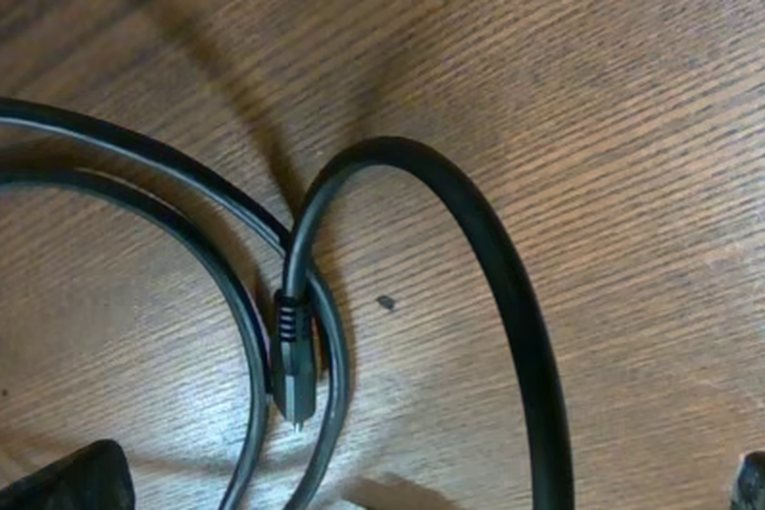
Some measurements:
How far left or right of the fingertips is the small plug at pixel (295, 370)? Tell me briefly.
Maybe 39mm to the left.
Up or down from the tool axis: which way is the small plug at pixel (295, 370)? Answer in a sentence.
The gripper should go down.
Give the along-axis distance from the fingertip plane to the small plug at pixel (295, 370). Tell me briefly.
69mm in the pointing direction.
